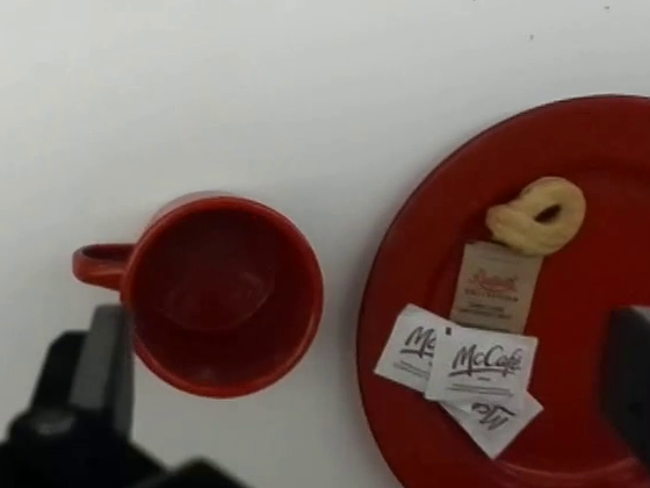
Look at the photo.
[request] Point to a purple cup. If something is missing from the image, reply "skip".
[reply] skip
